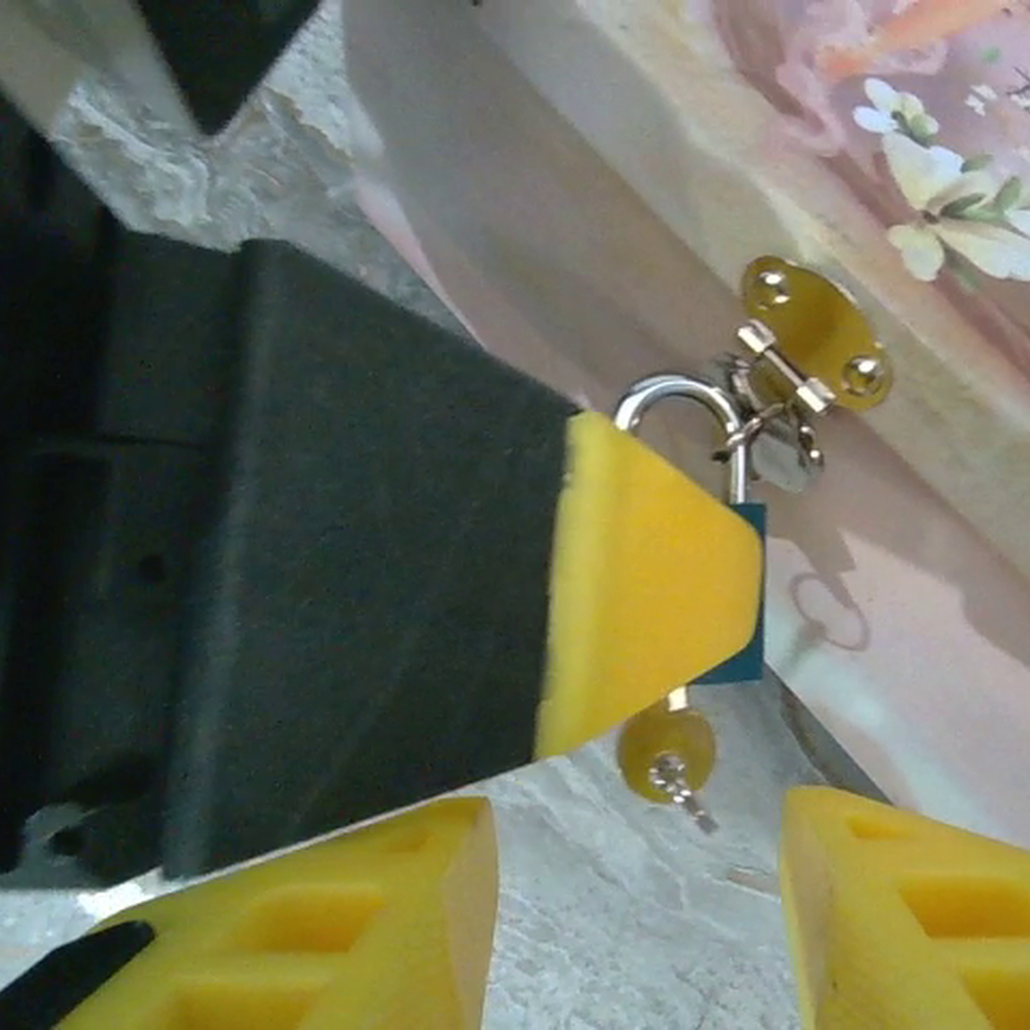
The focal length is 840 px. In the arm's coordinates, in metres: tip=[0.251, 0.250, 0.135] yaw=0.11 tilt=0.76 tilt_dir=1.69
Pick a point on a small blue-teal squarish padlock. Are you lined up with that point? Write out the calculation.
Small blue-teal squarish padlock: pixel (743, 668)
Where the gripper would land, going straight down: (646, 811)
Error right in the picture ≈ 0.014 m
Error up in the picture ≈ 0.020 m
Picture right, in the arm's axes = (cos(yaw), sin(yaw)) = (cos(0.11), sin(0.11)) = (0.994, 0.110)
Picture up, in the arm's axes = (-sin(yaw), cos(yaw)) = (-0.110, 0.994)
Move = error right × picture right + error up × picture up = 0.014 × (0.994, 0.110) + 0.020 × (-0.110, 0.994) = (0.012, 0.021) m
Goal = tip + move = (0.251, 0.250) + (0.012, 0.021) = (0.263, 0.271) m
Distance to move = √(0.012² + 0.021²) = 0.024 m
Lined up (within 0.02 m)? 0.024 ≥ 0.02, so no
